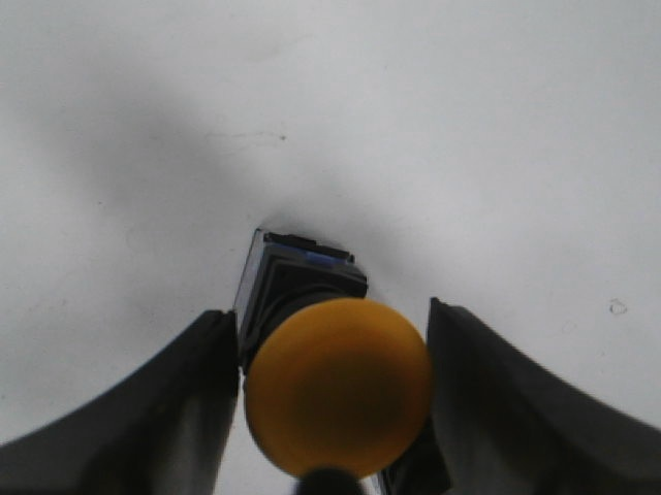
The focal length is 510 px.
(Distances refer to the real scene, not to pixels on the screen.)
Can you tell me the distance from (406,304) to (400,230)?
28mm

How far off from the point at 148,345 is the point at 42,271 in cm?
3.9

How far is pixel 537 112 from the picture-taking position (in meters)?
0.184

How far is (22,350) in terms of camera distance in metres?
0.154

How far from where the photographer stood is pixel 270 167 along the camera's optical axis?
163mm

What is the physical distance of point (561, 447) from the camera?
0.225ft

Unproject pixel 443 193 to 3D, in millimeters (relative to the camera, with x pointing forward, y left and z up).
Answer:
(180, -40, 11)

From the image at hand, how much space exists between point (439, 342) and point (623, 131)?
0.133 metres

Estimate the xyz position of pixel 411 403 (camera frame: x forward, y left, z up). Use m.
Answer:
(0.103, -0.016, -0.036)

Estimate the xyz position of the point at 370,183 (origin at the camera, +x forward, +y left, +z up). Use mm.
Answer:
(173, -13, 14)

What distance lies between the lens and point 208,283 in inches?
6.48

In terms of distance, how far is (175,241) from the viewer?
0.524 feet

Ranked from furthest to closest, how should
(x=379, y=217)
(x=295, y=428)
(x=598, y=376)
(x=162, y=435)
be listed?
(x=598, y=376) > (x=379, y=217) > (x=295, y=428) > (x=162, y=435)

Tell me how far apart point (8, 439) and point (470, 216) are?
16.8cm

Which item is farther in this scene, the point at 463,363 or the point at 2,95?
the point at 2,95

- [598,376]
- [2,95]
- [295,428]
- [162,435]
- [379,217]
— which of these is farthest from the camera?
[598,376]

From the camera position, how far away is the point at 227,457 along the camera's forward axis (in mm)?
178

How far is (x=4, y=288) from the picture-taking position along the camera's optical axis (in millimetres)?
150

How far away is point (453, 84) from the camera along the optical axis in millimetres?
174

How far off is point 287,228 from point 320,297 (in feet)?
0.136

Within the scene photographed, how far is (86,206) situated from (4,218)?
0.022m

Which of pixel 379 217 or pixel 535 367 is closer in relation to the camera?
pixel 535 367

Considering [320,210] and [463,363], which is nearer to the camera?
[463,363]
